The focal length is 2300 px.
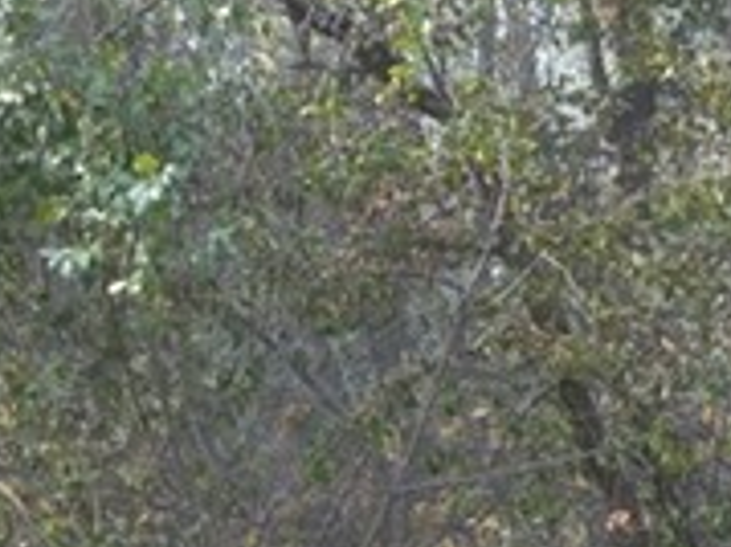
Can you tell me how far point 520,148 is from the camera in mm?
8531

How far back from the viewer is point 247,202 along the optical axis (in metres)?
8.43

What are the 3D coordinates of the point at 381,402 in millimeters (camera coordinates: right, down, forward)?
(64, 490, 8757)

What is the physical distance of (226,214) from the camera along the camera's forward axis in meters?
8.31

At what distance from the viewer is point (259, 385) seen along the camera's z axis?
8.77 m

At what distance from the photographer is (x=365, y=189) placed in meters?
8.66

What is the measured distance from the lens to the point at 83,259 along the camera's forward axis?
7782 millimetres

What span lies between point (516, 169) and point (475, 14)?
0.66 meters

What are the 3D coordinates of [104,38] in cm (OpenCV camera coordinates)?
(-95, -85, 842)

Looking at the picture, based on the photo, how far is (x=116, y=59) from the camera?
825 centimetres

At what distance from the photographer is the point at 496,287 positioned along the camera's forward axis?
874 centimetres

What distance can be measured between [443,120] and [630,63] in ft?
3.44

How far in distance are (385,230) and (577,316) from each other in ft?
2.70

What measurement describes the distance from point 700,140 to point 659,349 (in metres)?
1.03

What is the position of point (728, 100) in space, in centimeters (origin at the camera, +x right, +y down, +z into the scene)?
(148, -71, 932)

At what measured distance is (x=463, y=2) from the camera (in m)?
8.84

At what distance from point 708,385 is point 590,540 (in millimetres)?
903

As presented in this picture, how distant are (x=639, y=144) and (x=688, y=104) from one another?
288mm
